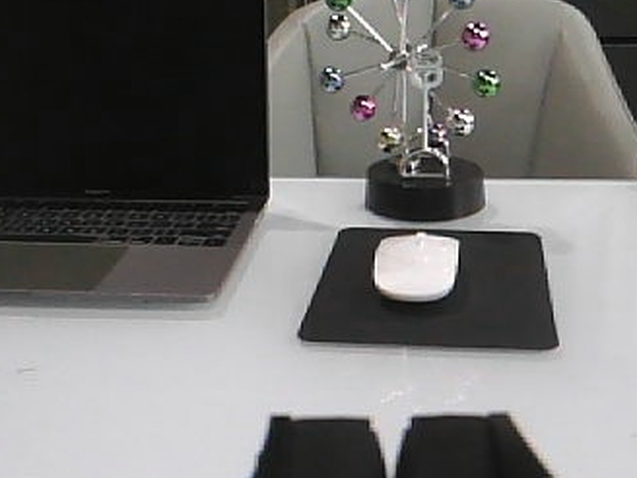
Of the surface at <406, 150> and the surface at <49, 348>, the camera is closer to the surface at <49, 348>.
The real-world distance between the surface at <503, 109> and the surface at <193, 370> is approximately 22 inches.
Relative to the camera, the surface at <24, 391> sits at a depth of 22 inches.
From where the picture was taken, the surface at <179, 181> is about 33 inches away.
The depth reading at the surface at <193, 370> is 23 inches.
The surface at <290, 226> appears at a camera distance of 31 inches.
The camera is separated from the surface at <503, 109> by 40 inches.
